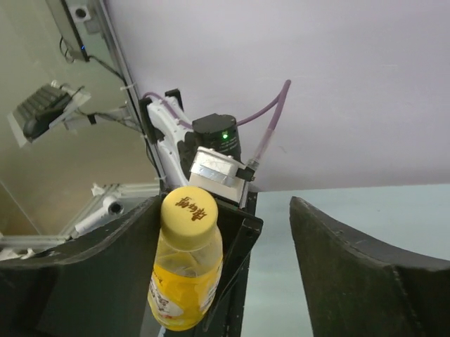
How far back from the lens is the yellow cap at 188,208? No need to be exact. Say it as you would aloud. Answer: One hundred forty-three millimetres
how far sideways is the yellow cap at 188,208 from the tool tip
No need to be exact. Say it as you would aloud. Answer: Left nineteen millimetres
